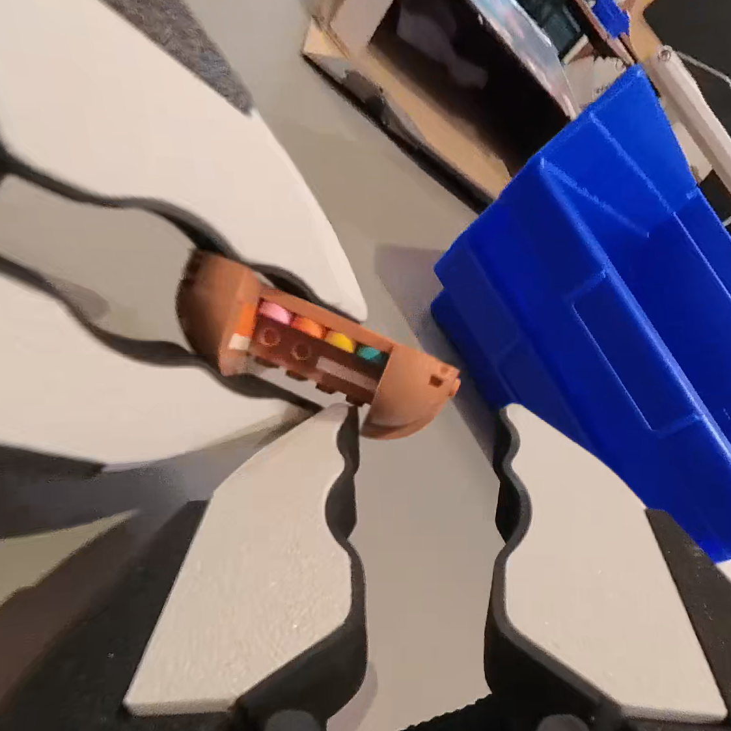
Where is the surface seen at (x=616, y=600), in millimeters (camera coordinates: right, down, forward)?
(37, 34, 68)

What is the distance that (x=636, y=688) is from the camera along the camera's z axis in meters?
0.056

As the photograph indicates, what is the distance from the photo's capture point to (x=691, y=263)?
1.466ft

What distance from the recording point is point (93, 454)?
10.5 cm

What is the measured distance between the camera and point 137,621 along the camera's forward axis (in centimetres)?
7.1

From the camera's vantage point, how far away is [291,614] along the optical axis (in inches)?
2.76

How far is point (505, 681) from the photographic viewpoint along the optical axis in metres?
0.067

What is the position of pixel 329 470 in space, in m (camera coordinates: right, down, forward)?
(-0.006, 0.021, 0.101)

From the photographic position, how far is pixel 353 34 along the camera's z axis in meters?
0.443

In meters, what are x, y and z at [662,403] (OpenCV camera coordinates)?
(0.134, 0.018, 0.221)

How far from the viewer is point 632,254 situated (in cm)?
47.5

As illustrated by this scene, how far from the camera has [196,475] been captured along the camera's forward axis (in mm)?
179
